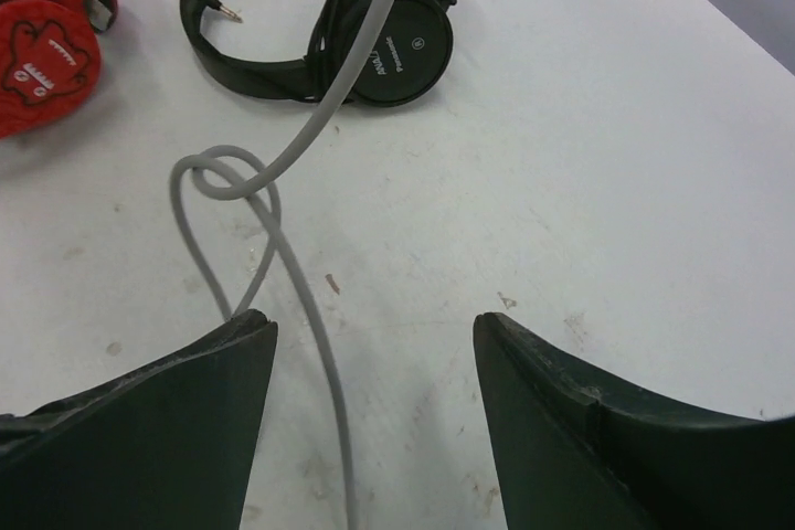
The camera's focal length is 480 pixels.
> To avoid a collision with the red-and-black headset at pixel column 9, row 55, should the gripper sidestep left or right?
Right
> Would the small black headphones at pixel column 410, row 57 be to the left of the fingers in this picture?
No
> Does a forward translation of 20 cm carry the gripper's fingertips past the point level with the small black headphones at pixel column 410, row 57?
Yes
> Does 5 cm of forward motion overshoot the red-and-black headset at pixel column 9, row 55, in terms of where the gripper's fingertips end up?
No
